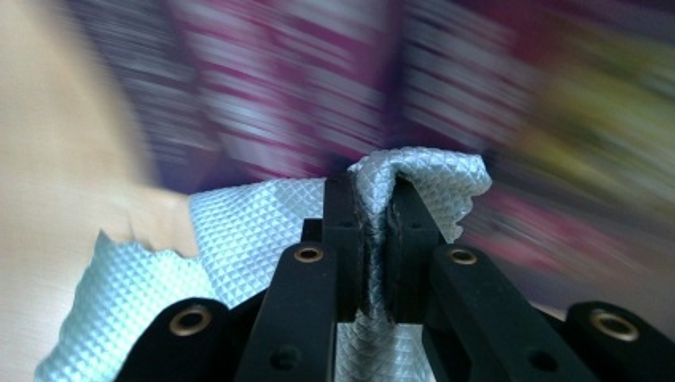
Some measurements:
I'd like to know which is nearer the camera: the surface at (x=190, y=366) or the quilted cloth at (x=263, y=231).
The surface at (x=190, y=366)
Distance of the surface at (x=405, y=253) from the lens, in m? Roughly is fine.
0.07 m
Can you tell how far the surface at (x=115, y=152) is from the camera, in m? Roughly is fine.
0.16 m
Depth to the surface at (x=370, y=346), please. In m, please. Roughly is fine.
0.09 m
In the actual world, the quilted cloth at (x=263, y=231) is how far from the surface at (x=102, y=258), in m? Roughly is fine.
0.07 m
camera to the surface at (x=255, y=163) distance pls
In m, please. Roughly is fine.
0.15 m
